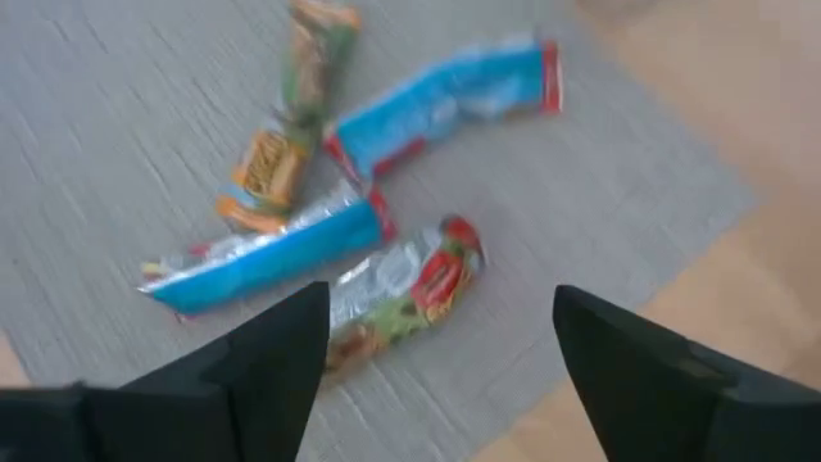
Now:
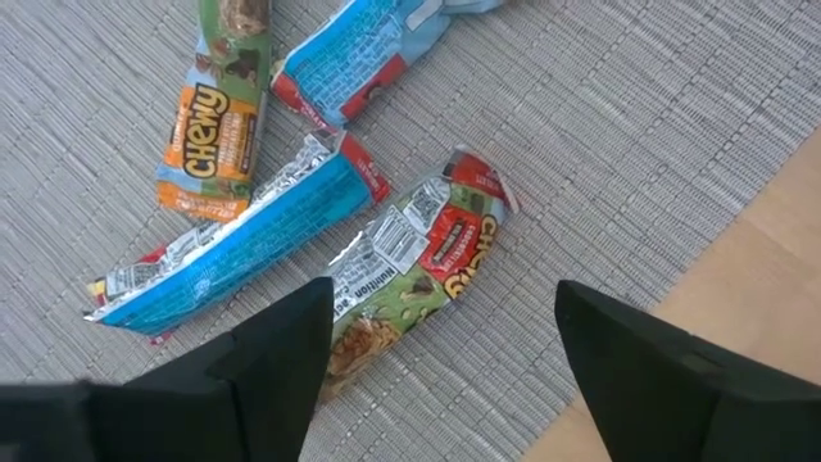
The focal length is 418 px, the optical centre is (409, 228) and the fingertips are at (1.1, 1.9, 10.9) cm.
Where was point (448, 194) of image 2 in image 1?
[440, 242]
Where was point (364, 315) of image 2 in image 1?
[361, 323]
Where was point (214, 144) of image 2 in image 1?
[271, 174]
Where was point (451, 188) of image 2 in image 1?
[443, 238]
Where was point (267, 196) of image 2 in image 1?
[304, 221]
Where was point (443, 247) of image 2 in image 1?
[429, 281]
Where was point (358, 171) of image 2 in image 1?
[376, 214]
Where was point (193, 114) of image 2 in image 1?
[261, 150]
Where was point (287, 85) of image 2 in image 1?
[336, 142]
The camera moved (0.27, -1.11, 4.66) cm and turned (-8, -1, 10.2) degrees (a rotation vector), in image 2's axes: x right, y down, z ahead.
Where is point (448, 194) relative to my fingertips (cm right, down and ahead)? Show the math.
In image 1: (440, 242)
Lens distortion: small
Without the rotation = (440, 242) rotated by (8, 1, -10.2) degrees = (444, 177)
Disparity in y = 177 − 194 = -17 px
Pixels from centre = 177 − 228 = -51 px
Depth = (focal length × move down − pixels from centre × move ahead) ÷ disparity = (418 × (-1.11) − (-51) × 4.66) ÷ (-17) = (-463.98 − (-237.66)) ÷ (-17) = -226.32 ÷ (-17) = 13.3 cm
Right of the camera = (x − centre x) × depth ÷ focal length = (448 − 409) × 13.3 ÷ 418 = 1.2 cm
Down from the camera = (y − centre y) × depth ÷ focal length = (194 − 228) × 13.3 ÷ 418 = -1.1 cm
From the fingertips = (right, down, depth) − fingertips = (1.2, -1.1, 13.3) − (1.1, 1.9, 10.9) = (0.1, -3.0, 2.4) cm
Between the fingers? no
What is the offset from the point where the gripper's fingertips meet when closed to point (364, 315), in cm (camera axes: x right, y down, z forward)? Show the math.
In image 1: (361, 323)
Lens distortion: small
Without the rotation = (361, 323) rotated by (8, 1, -10.2) degrees = (381, 269)
Disparity in y = 269 − 315 = -46 px
Pixels from centre = 269 − 228 = 41 px
Depth = (focal length × move down − pixels from centre × move ahead) ÷ disparity = (418 × (-1.11) − 41 × 4.66) ÷ (-46) = (-463.98 − 191.06) ÷ (-46) = -655.04 ÷ (-46) = 14.2 cm
Right of the camera = (x − centre x) × depth ÷ focal length = (364 − 409) × 14.2 ÷ 418 = -1.5 cm
Down from the camera = (y − centre y) × depth ÷ focal length = (315 − 228) × 14.2 ÷ 418 = 3.0 cm
From the fingertips = (right, down, depth) − fingertips = (-1.5, 3.0, 14.2) − (1.1, 1.9, 10.9) = (-2.6, 1.1, 3.3) cm
Between the fingers? no
